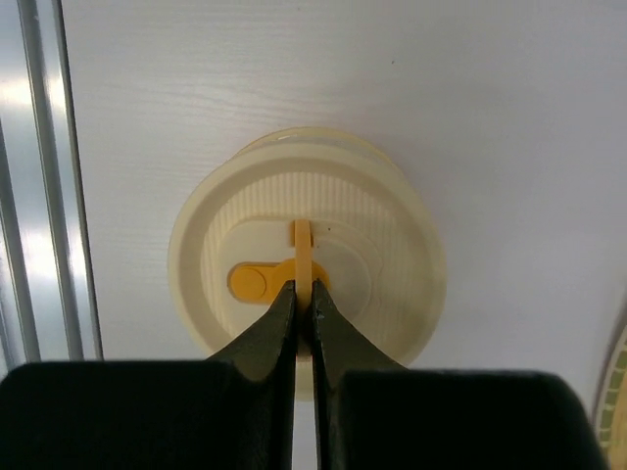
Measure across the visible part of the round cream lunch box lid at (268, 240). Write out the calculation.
Actual size ≈ 10.9 cm
Edge pixels: (171, 235), (442, 250)
Size in the image = √((442 - 171)² + (250 - 235)²) = 271 px
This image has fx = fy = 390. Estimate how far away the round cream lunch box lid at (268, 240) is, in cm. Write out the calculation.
Distance = focal length · actual size / size in the image = 390 · 10.9 / 271 = 15.7 cm
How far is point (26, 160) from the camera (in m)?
0.229
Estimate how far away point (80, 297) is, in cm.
25.3
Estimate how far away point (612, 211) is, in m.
0.244
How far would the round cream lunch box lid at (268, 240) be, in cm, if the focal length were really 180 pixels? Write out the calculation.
Distance = focal length · actual size / size in the image = 180 · 10.9 / 271 = 7.2 cm
